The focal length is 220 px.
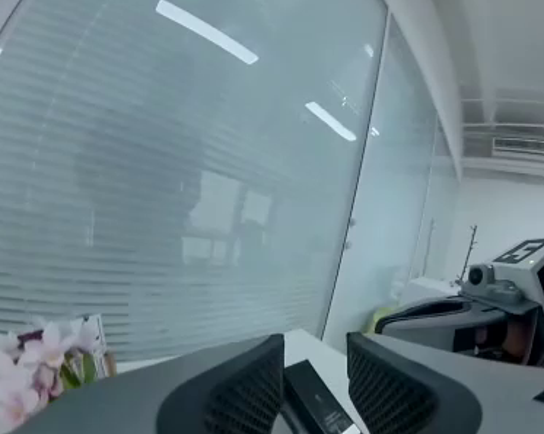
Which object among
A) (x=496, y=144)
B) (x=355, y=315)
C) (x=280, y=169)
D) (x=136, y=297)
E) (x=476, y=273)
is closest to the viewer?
(x=476, y=273)

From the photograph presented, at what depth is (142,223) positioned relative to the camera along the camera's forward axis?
0.428m

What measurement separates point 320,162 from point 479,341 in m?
0.660

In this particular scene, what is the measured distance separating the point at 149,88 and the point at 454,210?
361.1cm

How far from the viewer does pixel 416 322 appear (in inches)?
5.30

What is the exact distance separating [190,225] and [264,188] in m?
0.215

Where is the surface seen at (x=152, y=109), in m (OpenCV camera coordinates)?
(-0.242, -0.211, 0.406)

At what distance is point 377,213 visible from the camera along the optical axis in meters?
0.969

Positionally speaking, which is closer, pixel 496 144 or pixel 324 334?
pixel 324 334

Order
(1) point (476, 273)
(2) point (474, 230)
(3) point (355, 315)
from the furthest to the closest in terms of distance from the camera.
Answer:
1. (2) point (474, 230)
2. (3) point (355, 315)
3. (1) point (476, 273)

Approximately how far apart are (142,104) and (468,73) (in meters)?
3.330

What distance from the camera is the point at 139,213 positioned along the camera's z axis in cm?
42.3

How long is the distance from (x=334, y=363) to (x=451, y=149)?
2.573m

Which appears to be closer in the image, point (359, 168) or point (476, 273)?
point (476, 273)

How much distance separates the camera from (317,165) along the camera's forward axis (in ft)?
2.297

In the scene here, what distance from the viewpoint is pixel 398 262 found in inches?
50.15

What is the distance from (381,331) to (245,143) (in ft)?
1.656

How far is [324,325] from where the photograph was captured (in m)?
0.833

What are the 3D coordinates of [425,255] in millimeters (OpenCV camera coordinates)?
(1410, 357, 1718)

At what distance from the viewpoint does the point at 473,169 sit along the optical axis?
2.613 m

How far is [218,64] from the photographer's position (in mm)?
463

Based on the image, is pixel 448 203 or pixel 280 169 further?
pixel 448 203

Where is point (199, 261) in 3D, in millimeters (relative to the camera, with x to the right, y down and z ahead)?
(-172, 102, 513)
